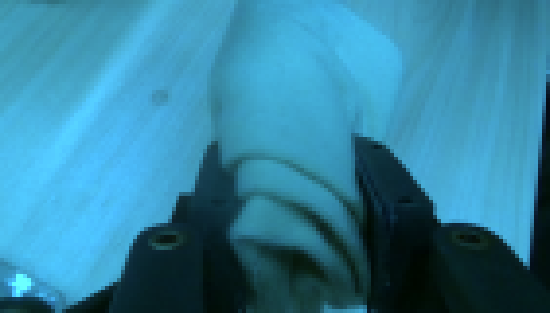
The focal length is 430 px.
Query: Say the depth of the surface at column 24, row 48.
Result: Approximately 13.5 centimeters
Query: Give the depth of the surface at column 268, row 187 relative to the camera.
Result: Approximately 7.4 centimeters
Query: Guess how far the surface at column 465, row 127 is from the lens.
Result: Approximately 18.3 centimeters
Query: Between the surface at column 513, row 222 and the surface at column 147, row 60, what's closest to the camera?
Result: The surface at column 147, row 60
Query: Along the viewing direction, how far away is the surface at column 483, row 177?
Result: Approximately 17.6 centimeters
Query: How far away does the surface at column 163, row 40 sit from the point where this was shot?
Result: Approximately 15.3 centimeters
